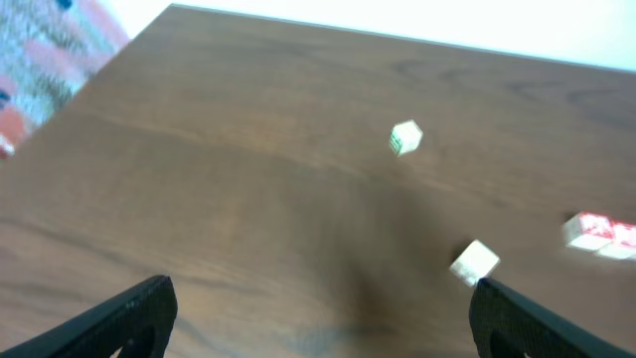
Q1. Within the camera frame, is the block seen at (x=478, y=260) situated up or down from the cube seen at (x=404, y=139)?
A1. down

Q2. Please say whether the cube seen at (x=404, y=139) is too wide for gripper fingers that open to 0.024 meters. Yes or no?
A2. yes

